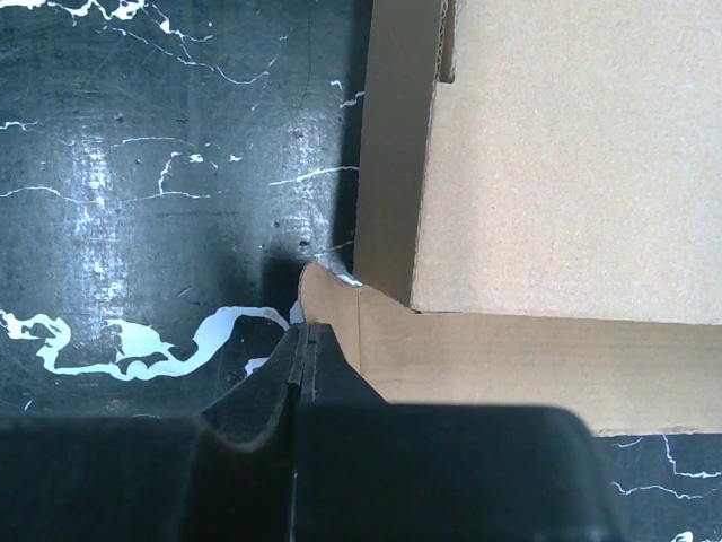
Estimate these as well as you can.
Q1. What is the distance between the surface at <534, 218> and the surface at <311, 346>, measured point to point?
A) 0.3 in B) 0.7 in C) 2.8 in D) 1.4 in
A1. C)

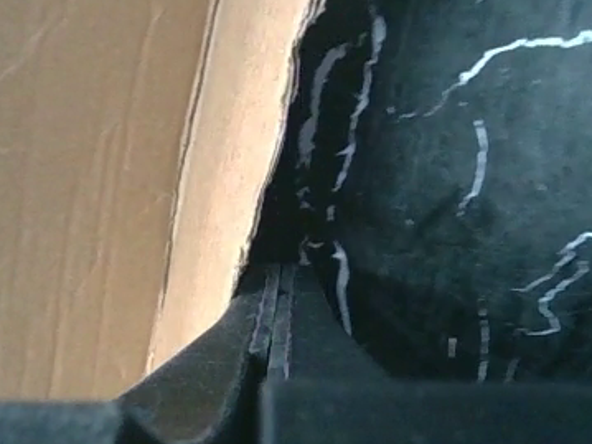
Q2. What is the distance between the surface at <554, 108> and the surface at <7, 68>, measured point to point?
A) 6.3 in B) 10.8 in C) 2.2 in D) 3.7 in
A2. D)

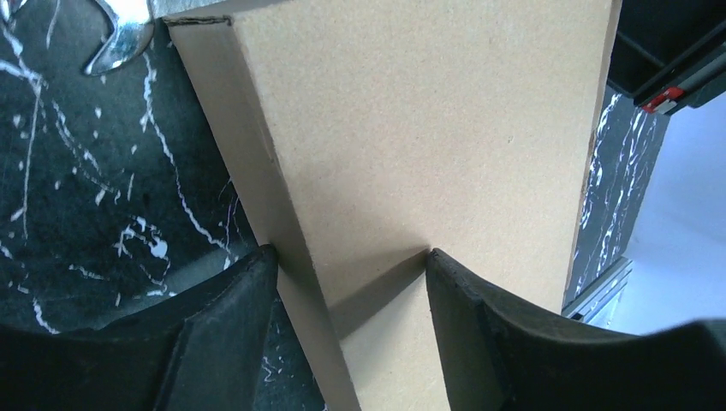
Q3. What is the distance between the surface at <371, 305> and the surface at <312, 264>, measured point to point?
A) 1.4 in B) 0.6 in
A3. A)

